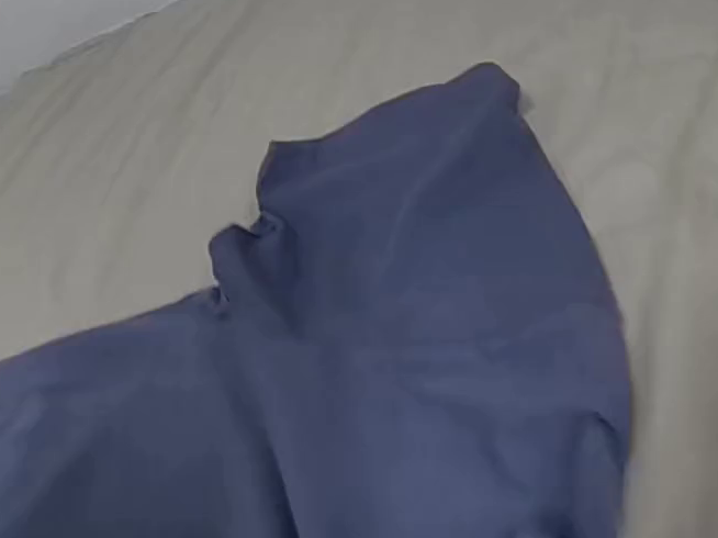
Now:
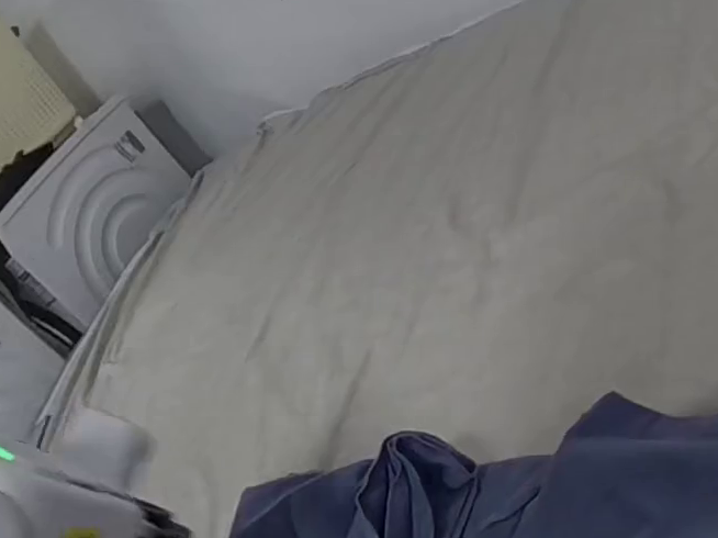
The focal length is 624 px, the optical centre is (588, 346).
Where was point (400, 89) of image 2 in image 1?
[82, 79]
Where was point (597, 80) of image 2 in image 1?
[248, 89]
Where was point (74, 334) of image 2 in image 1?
out of view
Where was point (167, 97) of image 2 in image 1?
out of view
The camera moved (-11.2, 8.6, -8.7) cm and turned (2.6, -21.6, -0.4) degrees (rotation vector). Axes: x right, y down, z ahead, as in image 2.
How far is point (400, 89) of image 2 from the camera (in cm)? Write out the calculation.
Match in image 1: (82, 79)
Lens distortion: too large to triangulate
Depth by eye ≈ 98.1 cm
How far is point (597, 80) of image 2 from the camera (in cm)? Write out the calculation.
Match in image 1: (248, 89)
Lens distortion: too large to triangulate
Depth by eye ≈ 63.5 cm
